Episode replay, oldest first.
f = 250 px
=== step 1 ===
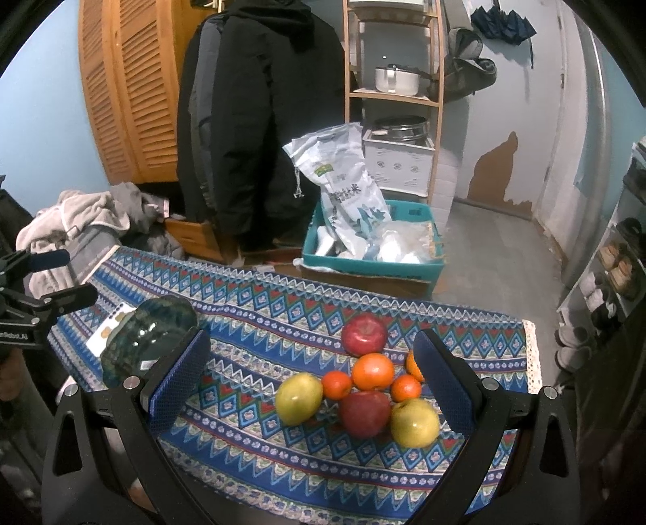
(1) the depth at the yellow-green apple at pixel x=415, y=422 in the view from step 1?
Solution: approximately 9.7 inches
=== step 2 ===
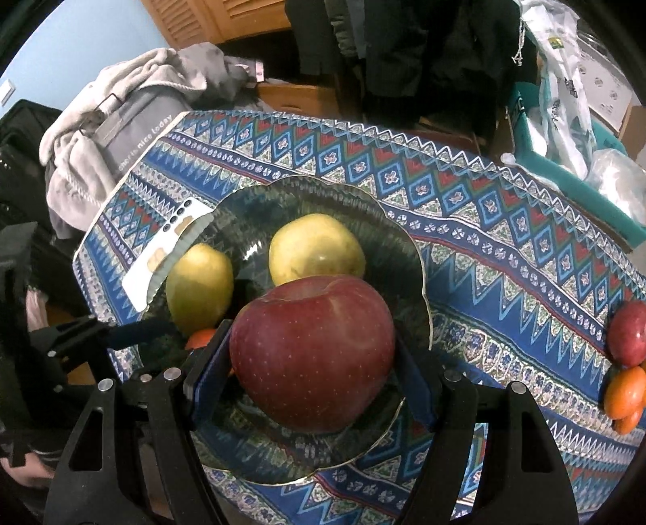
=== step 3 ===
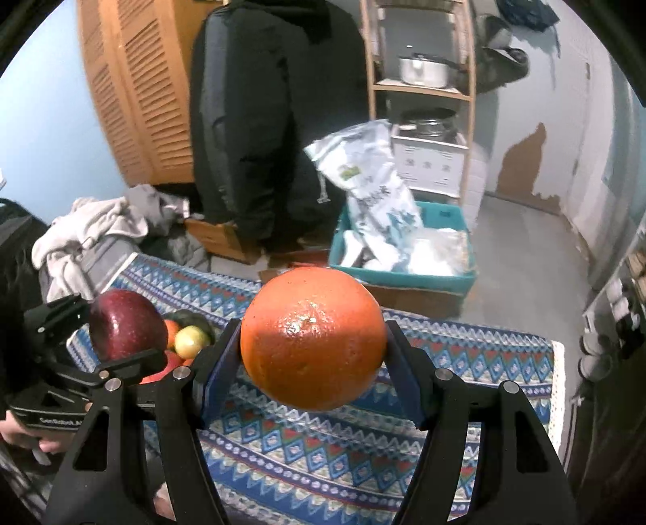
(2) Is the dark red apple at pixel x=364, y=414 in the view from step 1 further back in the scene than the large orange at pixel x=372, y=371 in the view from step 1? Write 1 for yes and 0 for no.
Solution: 0
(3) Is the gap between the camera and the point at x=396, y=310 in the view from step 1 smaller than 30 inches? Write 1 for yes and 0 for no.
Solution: 1
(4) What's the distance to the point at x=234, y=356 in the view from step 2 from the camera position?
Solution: approximately 3.5 inches
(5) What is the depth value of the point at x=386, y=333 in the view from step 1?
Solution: approximately 14.0 inches
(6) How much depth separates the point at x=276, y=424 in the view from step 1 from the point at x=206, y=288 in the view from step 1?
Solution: approximately 8.0 inches
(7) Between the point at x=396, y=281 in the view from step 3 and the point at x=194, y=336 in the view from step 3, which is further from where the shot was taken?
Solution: the point at x=396, y=281 in the view from step 3
